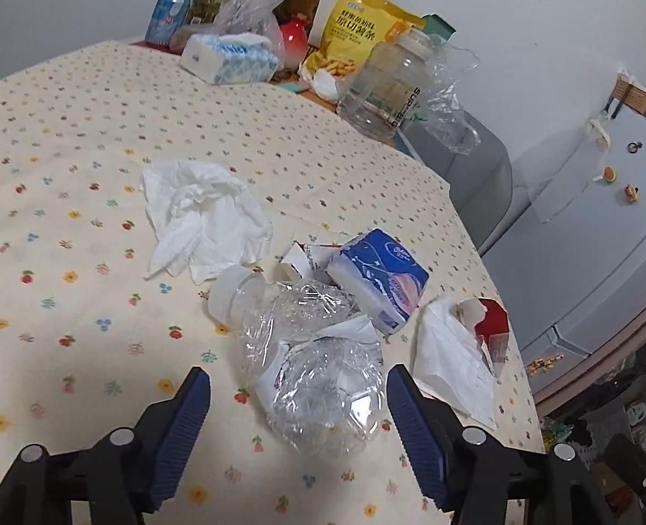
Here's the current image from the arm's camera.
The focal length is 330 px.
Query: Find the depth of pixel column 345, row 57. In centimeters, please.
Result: 68 centimetres
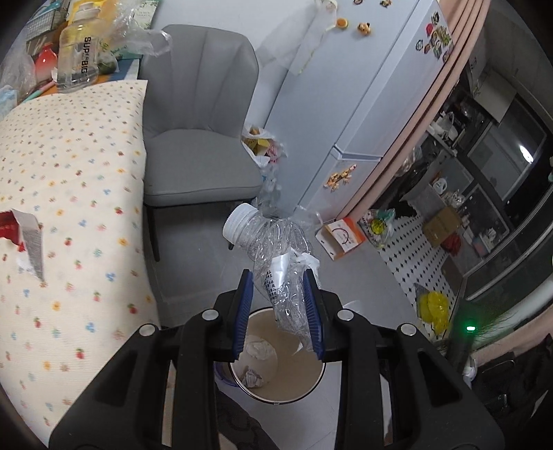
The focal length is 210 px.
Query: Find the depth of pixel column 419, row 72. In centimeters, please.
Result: 58 centimetres
